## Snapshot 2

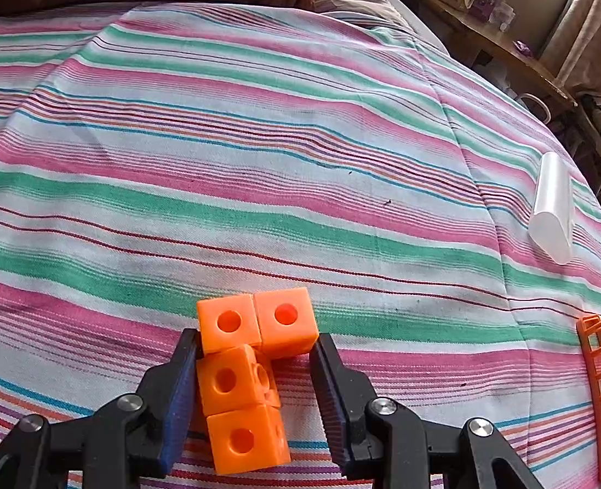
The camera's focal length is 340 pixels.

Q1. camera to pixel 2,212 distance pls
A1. That's 0.117 m.

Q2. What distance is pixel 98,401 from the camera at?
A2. Somewhere near 0.094 m.

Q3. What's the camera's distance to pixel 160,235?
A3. Its depth is about 0.139 m.

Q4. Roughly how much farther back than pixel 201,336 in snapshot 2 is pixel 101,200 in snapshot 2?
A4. That's about 0.035 m.

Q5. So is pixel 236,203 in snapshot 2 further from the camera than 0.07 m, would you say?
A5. Yes

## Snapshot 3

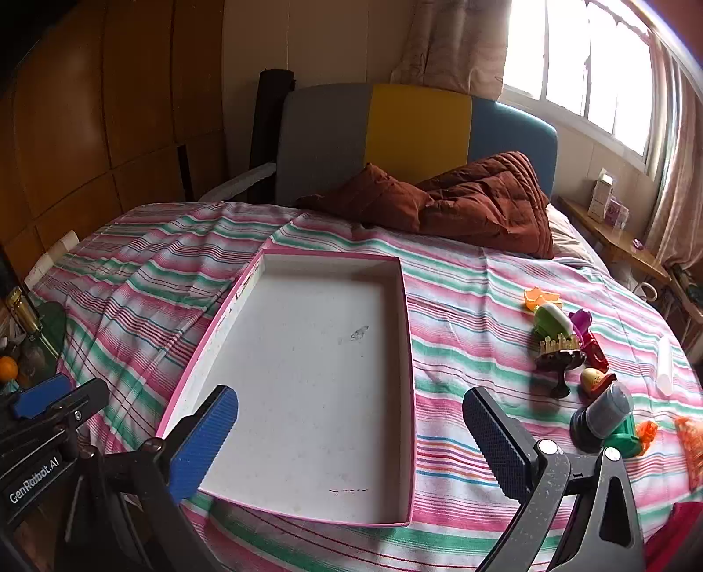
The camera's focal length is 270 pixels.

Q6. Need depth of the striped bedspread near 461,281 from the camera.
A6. That's 0.374 m.

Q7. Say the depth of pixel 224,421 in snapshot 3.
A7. It's 0.093 m away.

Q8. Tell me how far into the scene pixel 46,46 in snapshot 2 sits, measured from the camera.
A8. Approximately 0.199 m.

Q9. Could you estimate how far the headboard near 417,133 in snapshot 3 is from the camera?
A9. That's 0.806 m.

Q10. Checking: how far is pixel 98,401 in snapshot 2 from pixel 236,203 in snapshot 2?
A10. I'd say 0.109 m.

